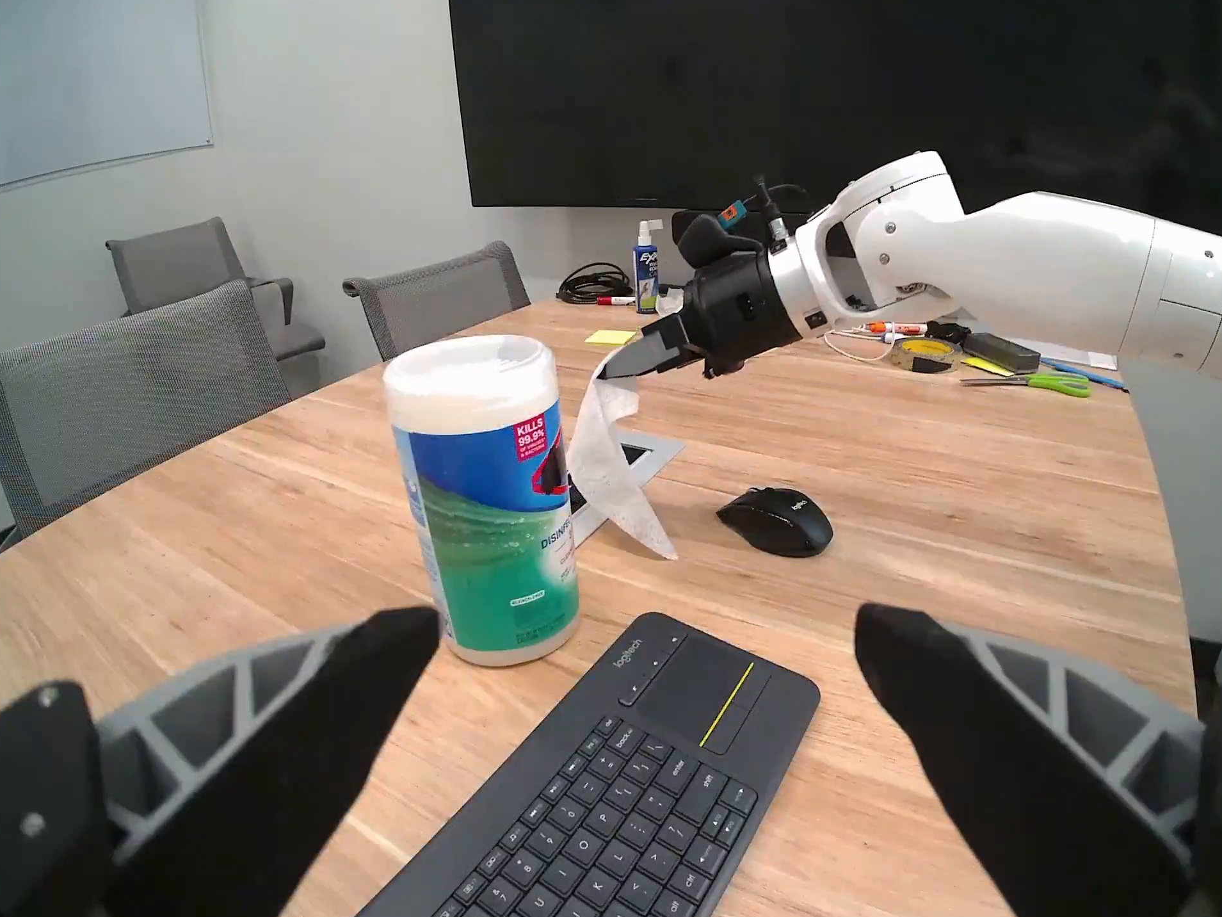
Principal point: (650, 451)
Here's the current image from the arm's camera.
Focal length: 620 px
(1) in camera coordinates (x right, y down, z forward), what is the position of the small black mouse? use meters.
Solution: (0.110, 0.058, 0.535)
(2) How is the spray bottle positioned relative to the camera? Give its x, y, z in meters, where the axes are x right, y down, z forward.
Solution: (-0.019, -0.414, 1.266)
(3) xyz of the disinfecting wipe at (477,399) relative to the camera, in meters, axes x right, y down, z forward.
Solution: (-0.098, -0.029, 0.346)
